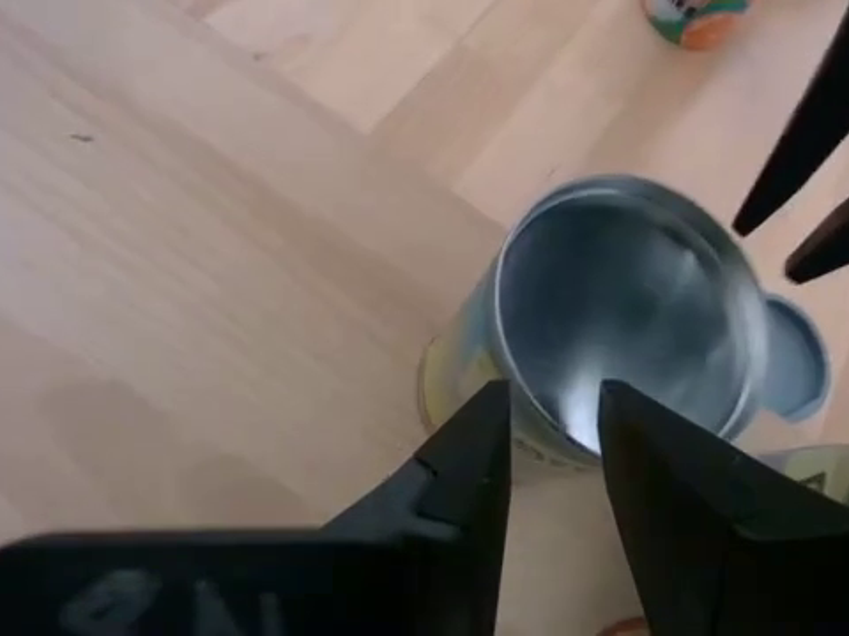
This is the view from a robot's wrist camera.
In the gripper's forward direction, the gap from the tips to the small can at pixel [681, 27] measures 29.3 cm.
Relative to the jaws, the side-to-side position of the small can at pixel [681, 27] is 10.0 cm right.
In the end effector's frame, the small can at pixel [681, 27]'s up/down displacement from the approach line is 9.8 cm up.
